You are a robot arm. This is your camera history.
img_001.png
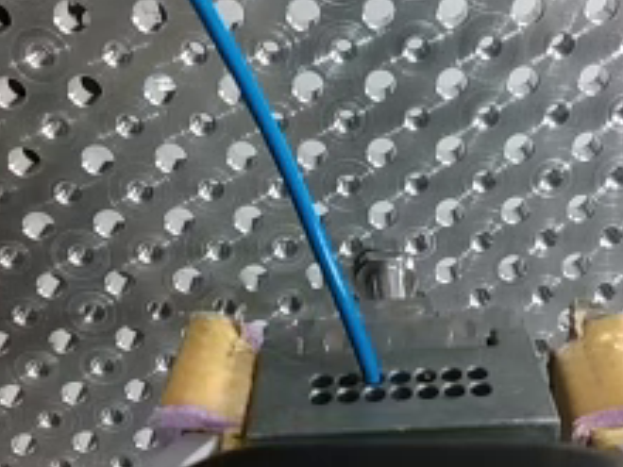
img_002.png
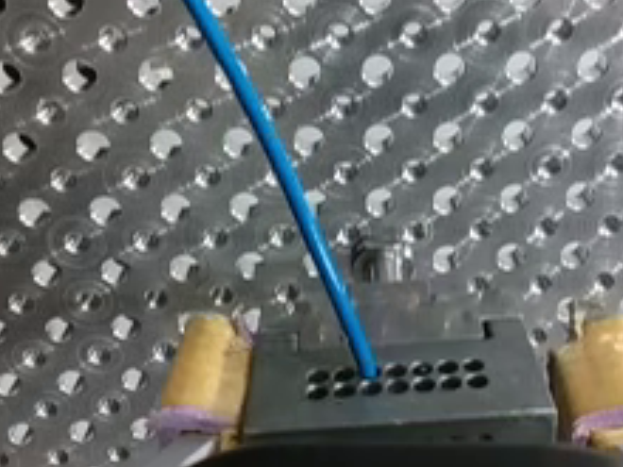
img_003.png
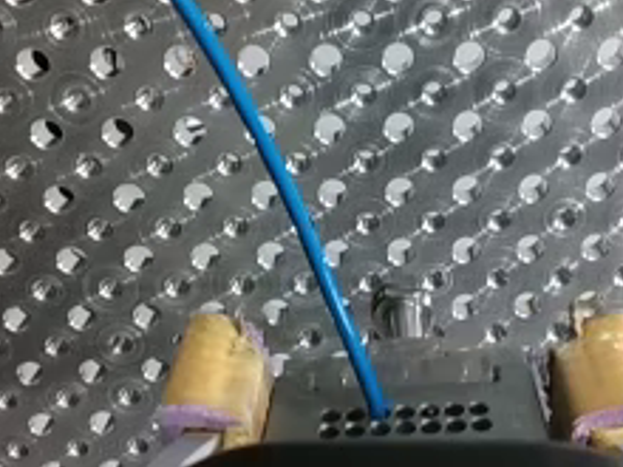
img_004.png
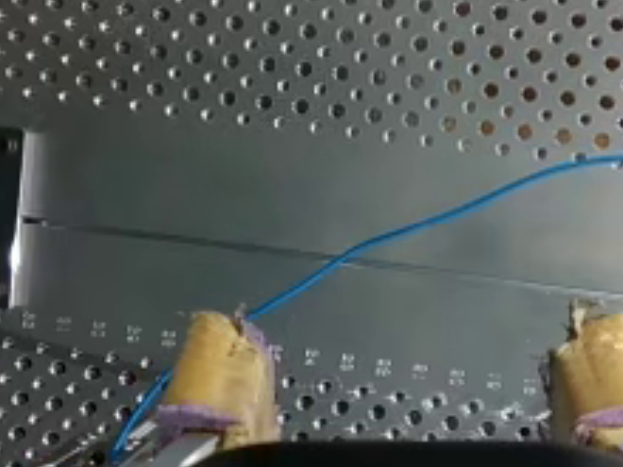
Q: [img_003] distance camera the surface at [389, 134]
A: approx. 0.245 metres
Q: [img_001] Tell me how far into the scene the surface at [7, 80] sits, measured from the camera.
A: approx. 0.241 metres
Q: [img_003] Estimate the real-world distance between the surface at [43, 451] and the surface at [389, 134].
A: approx. 0.160 metres
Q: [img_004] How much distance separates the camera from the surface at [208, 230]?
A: approx. 0.473 metres
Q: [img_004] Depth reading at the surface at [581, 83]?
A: approx. 0.429 metres
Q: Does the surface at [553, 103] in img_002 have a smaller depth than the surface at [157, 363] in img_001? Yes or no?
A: yes
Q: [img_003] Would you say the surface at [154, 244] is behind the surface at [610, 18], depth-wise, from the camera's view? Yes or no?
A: yes
